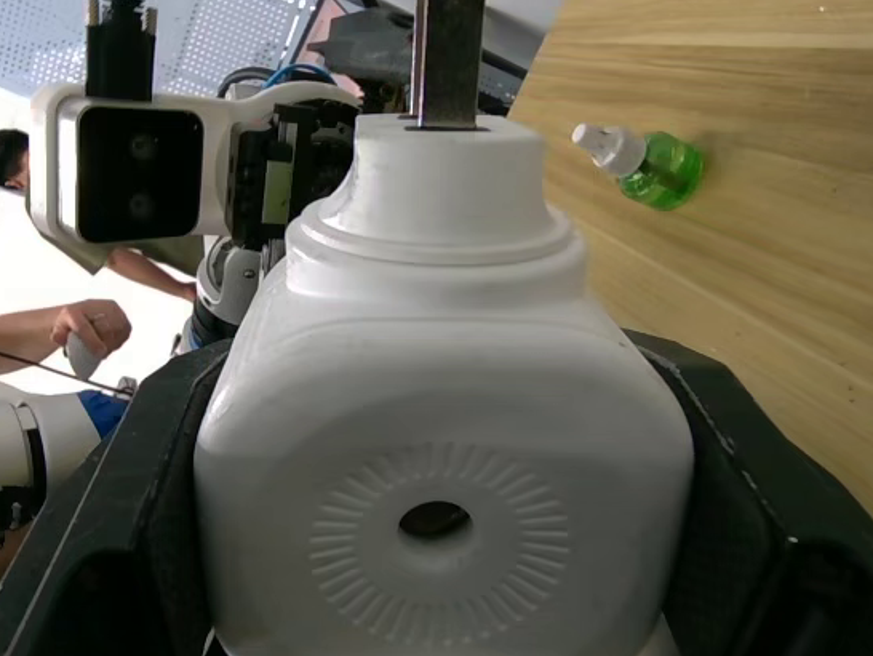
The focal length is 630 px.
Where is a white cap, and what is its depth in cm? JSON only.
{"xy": [616, 151], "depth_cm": 36.2}
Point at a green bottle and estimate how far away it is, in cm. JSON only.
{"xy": [659, 168], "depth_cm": 37.5}
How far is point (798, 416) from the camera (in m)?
0.30
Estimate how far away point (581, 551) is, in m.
0.07
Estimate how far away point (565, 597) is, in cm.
7.3
